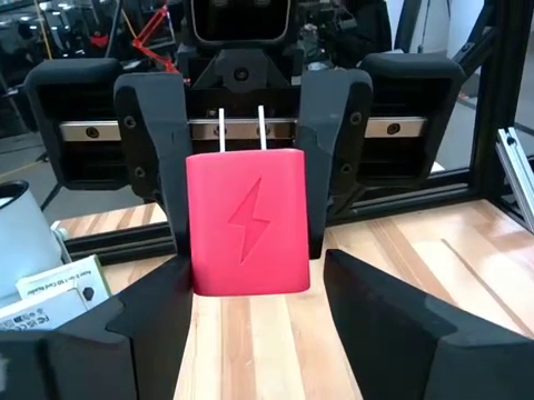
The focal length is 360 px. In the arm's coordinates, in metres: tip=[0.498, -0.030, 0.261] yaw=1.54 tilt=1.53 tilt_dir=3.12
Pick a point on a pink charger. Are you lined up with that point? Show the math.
Pink charger: pixel (247, 222)
Where the gripper would land if it went straight down: (262, 266)
Gap right in the image ≈ -0.002 m
Gap up in the image ≈ -0.008 m (measured in the arm's xy plane; from this camera angle, the point appears above the landing spot)
Image right, in the arm's axes = (cos(yaw), sin(yaw)) = (cos(1.54), sin(1.54)) = (0.031, 1.000)
Image up, in the arm's axes = (-sin(yaw), cos(yaw)) = (-1.000, 0.031)
Move = gap right · image right + gap up · image up = -0.002 · (0.031, 1.000) + (-0.008) · (-1.000, 0.031) = (0.008, -0.002) m
Target = tip + move = (0.498, -0.030) + (0.008, -0.002) = (0.506, -0.032) m
Distance to move = √(0.008² + (-0.002)²) = 0.008 m
Lined up (within 0.02 m)? 0.008 < 0.02, so yes
